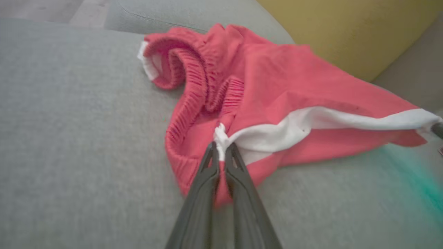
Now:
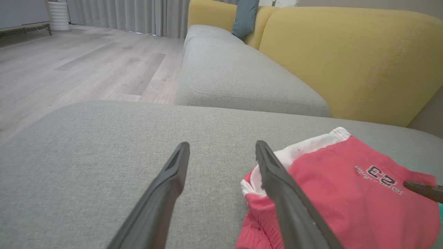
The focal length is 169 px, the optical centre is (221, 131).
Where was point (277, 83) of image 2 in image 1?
[245, 15]
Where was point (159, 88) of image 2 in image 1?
[95, 15]
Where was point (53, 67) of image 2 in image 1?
out of view
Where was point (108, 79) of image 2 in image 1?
out of view
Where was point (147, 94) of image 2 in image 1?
[77, 23]
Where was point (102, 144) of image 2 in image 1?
out of view
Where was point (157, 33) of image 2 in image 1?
out of view
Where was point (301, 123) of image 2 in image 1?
hidden
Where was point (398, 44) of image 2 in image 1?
out of view
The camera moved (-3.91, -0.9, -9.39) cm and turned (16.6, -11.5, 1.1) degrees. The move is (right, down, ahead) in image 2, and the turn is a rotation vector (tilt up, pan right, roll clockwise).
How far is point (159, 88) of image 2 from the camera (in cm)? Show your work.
Match in image 1: (95, 15)
Lens distortion: too large to triangulate
Depth by eye ≈ 126.8 cm
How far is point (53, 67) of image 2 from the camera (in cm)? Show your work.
Match in image 1: out of view, so can't triangulate
Depth by eye ≈ 125.9 cm
